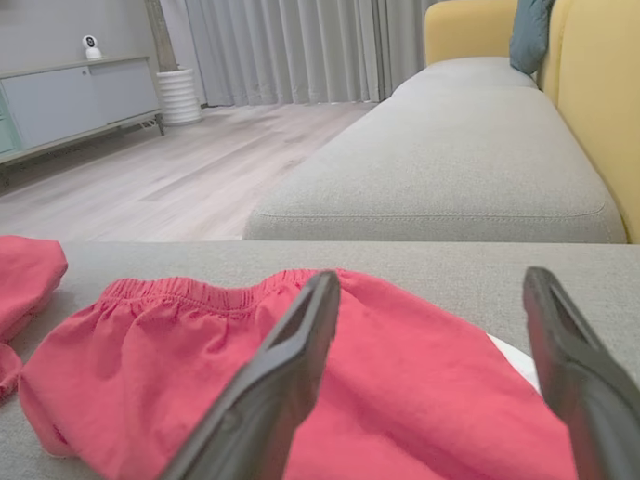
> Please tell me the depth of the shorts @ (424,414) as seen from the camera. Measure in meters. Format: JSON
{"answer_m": 0.188}
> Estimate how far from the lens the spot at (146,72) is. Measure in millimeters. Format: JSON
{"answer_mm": 3110}
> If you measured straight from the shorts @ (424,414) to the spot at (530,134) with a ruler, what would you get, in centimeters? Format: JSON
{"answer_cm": 80.1}
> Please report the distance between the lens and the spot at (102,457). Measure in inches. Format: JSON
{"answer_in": 9.0}
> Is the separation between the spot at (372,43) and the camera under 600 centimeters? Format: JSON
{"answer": true}
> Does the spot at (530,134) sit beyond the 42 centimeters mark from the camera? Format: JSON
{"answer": true}
